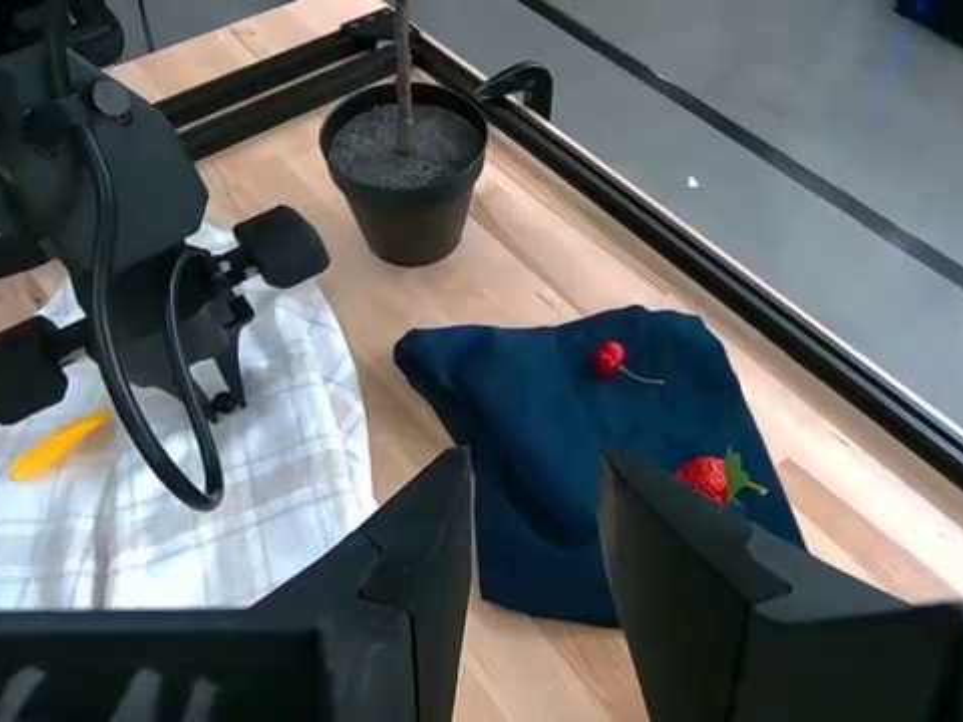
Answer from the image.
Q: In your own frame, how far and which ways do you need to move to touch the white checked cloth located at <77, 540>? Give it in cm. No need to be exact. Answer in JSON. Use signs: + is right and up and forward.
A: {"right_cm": -25, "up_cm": -18, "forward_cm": 22}
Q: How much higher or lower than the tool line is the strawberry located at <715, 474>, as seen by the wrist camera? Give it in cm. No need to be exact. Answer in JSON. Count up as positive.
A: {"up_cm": -15}
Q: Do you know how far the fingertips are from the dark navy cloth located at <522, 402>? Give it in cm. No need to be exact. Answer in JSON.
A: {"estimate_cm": 31}
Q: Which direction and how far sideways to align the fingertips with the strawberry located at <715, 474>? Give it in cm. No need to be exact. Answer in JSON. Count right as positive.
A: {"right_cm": 13}
